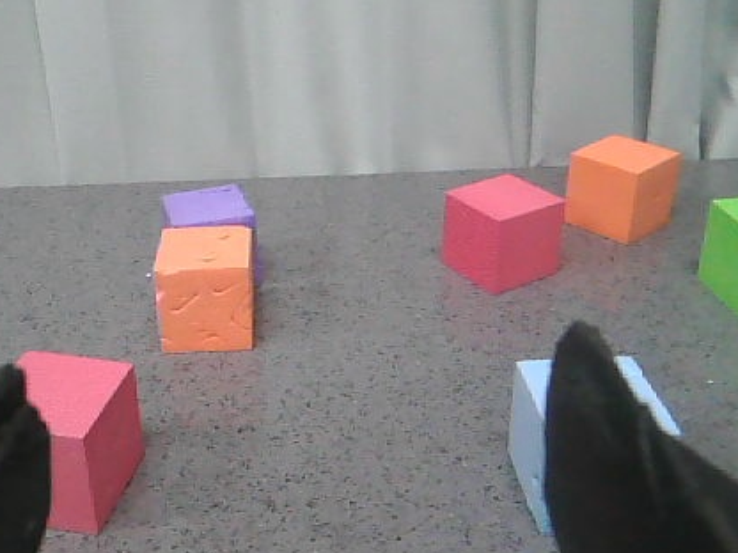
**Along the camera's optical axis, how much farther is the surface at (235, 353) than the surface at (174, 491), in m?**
approx. 0.110 m

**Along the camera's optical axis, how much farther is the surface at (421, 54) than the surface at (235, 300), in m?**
approx. 0.229 m

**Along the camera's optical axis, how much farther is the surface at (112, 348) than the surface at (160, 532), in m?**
approx. 0.140 m

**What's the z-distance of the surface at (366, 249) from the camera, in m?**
approx. 0.693 m

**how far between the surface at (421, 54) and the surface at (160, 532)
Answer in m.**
approx. 0.500 m

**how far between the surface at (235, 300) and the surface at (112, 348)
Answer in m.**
approx. 0.093 m

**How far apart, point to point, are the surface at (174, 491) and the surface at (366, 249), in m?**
approx. 0.290 m

